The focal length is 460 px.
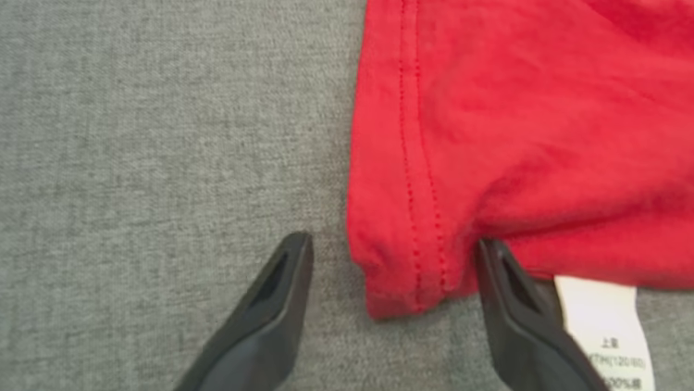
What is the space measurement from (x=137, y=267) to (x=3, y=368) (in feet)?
0.10

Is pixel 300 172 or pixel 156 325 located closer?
pixel 156 325

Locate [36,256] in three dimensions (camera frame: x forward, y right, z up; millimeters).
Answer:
(101, -68, -13)

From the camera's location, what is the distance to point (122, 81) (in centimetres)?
12.9

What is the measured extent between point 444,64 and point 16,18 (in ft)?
0.41

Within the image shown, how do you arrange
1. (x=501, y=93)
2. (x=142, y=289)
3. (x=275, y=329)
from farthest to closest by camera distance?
(x=501, y=93) → (x=142, y=289) → (x=275, y=329)

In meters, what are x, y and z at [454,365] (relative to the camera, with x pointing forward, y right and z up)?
(0.097, 0.024, -0.038)

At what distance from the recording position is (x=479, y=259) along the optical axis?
0.10 m

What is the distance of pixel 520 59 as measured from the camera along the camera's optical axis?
12.9cm

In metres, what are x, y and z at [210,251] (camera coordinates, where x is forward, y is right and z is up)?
(0.105, -0.031, -0.013)

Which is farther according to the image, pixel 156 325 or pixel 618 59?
pixel 618 59

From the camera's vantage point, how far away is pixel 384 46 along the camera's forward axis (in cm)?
13.2

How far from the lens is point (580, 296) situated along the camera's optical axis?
106 millimetres

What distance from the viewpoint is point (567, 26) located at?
0.456 ft

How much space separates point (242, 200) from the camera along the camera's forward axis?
11.2cm

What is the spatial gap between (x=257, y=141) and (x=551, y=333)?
85 mm

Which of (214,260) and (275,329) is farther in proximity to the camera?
(214,260)

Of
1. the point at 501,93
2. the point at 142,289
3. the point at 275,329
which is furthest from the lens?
the point at 501,93

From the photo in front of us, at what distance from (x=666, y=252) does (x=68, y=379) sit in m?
0.14

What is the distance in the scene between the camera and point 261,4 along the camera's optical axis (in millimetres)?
151

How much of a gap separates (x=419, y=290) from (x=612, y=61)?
0.339ft

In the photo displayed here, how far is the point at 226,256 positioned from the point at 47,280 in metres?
0.04

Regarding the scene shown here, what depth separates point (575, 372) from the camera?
0.218ft
